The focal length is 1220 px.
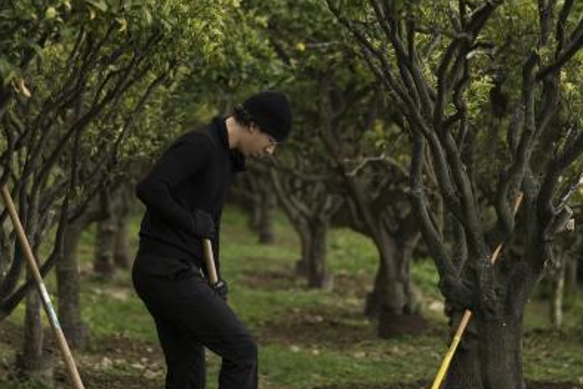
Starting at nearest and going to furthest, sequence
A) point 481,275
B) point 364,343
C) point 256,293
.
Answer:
point 481,275 < point 364,343 < point 256,293

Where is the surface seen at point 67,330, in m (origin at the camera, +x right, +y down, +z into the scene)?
(-2.96, 1.79, 16.14)

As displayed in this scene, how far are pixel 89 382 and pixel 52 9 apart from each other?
25.6 ft

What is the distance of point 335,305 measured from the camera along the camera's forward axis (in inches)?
975

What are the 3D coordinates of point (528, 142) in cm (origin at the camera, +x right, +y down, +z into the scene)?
(180, -40, 939)

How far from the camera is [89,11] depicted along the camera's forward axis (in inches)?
308

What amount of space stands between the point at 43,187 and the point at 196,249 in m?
3.35

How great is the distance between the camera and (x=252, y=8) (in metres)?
17.2

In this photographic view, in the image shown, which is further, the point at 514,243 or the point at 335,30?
the point at 335,30

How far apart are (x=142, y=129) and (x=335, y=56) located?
308 centimetres

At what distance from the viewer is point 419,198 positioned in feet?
33.6

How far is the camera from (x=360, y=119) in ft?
72.3

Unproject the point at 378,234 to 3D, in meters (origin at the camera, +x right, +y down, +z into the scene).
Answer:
(1.43, 0.66, 20.59)

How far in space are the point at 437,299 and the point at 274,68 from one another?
38.7ft

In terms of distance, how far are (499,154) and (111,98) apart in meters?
8.55

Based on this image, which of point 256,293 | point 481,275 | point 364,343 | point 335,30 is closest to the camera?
point 481,275

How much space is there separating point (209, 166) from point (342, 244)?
2918 cm

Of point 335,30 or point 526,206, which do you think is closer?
point 526,206

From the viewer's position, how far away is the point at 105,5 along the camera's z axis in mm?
7575

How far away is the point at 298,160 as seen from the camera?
25056 mm

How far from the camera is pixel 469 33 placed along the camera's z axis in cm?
930

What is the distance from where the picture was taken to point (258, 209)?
3771 cm

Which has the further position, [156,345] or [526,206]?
[156,345]
